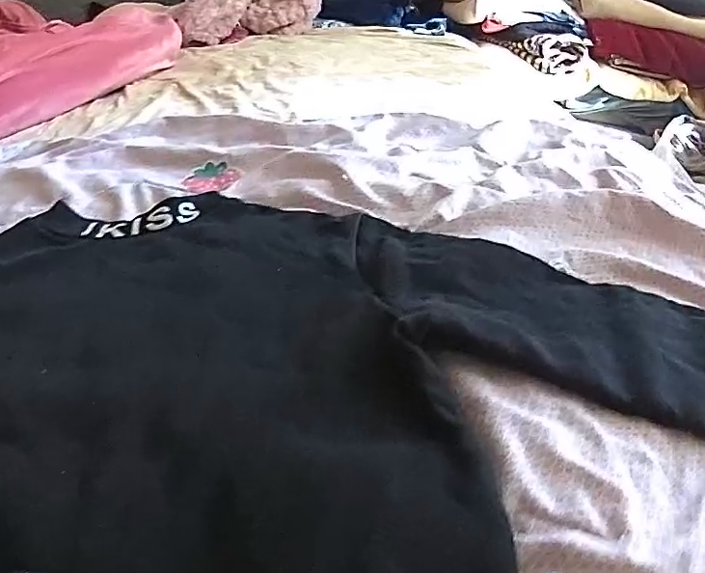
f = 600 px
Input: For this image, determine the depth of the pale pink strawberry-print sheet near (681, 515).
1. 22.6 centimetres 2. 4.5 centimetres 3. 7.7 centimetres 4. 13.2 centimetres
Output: 1. 22.6 centimetres
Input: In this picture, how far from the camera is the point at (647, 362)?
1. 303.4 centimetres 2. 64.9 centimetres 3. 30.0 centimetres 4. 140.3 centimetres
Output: 3. 30.0 centimetres
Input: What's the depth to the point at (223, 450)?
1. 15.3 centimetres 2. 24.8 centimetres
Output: 2. 24.8 centimetres
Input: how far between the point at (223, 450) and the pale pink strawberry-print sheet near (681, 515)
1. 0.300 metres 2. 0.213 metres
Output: 2. 0.213 metres
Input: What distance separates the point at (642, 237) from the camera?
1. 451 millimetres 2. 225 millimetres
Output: 1. 451 millimetres
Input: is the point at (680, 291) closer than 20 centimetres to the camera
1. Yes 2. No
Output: 2. No
